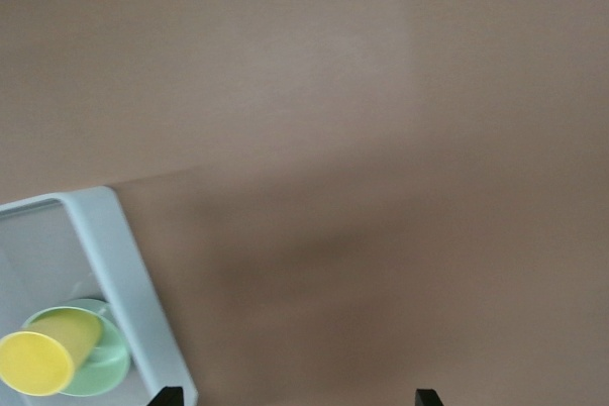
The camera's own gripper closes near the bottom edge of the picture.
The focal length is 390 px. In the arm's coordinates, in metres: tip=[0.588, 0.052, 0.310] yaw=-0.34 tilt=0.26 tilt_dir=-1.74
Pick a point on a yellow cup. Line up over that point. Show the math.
Yellow cup: at (39, 356)
Spot straight below the gripper: (304, 207)
Gap right in the picture ~ -0.274 m
Gap up in the picture ~ -0.118 m
Picture right, in the arm's axes = (cos(yaw), sin(yaw)) = (cos(-0.34), sin(-0.34)) = (0.943, -0.333)
Picture up, in the arm's axes = (-sin(yaw), cos(yaw)) = (0.333, 0.943)
Move = gap right * picture right + gap up * picture up = -0.274 * (0.943, -0.333) + (-0.118) * (0.333, 0.943) = (-0.298, -0.020) m
Target = tip + move = (0.588, 0.052) + (-0.298, -0.020) = (0.290, 0.032) m
Length of the move = sqrt((-0.298)**2 + (-0.020)**2) = 0.299 m
Already lined up (within 0.02 m)? 0.299 >= 0.02, so no
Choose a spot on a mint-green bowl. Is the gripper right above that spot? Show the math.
Mint-green bowl: at (105, 365)
Spot straight below the gripper: (304, 207)
Gap right in the picture ~ -0.247 m
Gap up in the picture ~ -0.173 m
Picture right, in the arm's axes = (cos(yaw), sin(yaw)) = (cos(-0.34), sin(-0.34)) = (0.943, -0.333)
Picture up, in the arm's axes = (-sin(yaw), cos(yaw)) = (0.333, 0.943)
Move = gap right * picture right + gap up * picture up = -0.247 * (0.943, -0.333) + (-0.173) * (0.333, 0.943) = (-0.291, -0.081) m
Target = tip + move = (0.588, 0.052) + (-0.291, -0.081) = (0.297, -0.029) m
Length of the move = sqrt((-0.291)**2 + (-0.081)**2) = 0.302 m
Lined up (within 0.02 m)? 0.302 >= 0.02, so no
